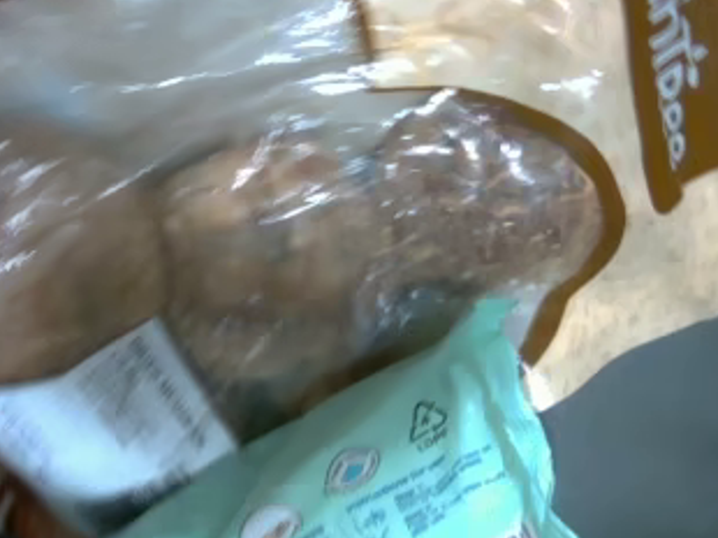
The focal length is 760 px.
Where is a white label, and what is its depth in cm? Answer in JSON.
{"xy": [105, 432], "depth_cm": 14.2}
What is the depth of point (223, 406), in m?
0.151
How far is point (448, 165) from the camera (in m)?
0.153
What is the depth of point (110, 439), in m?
0.143
